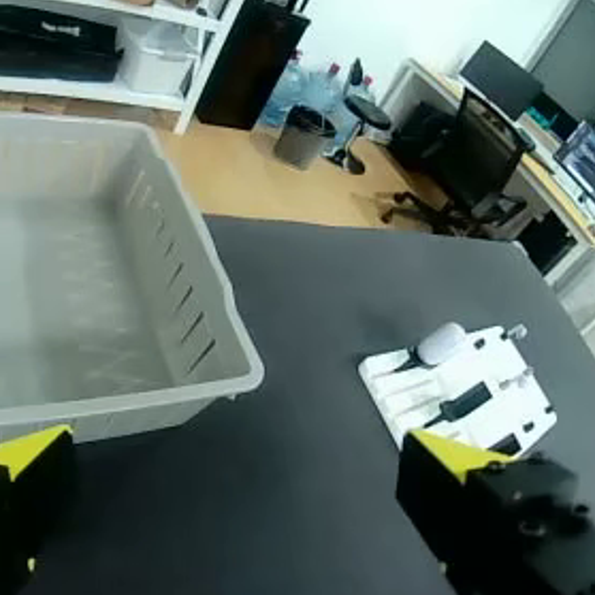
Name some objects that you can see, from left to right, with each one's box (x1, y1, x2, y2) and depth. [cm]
1. white plastic bin: [119, 23, 198, 96], 177.0 cm
2. plastic water bottle: [258, 51, 311, 128], 235.0 cm
3. black trash can: [273, 104, 335, 171], 215.4 cm
4. plastic water bottle: [301, 62, 343, 117], 237.7 cm
5. black stool: [326, 96, 392, 175], 236.4 cm
6. white plastic tray: [358, 326, 557, 456], 42.5 cm
7. black office chair: [382, 92, 531, 237], 191.1 cm
8. computer monitor: [461, 41, 544, 119], 244.7 cm

